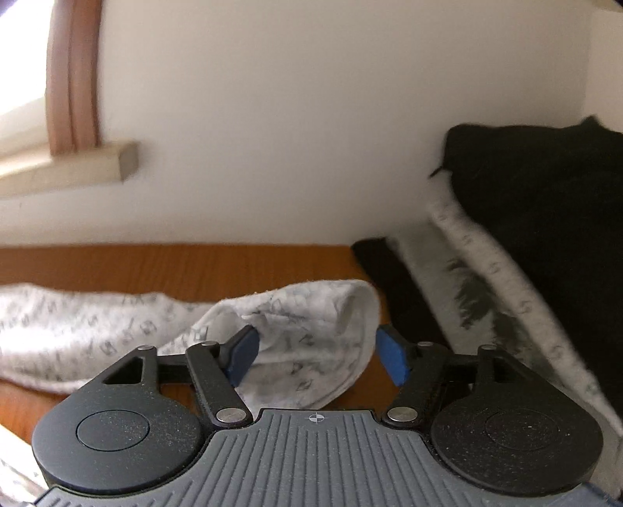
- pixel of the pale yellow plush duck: can't see any pale yellow plush duck
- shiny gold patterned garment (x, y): no shiny gold patterned garment visible
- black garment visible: yes
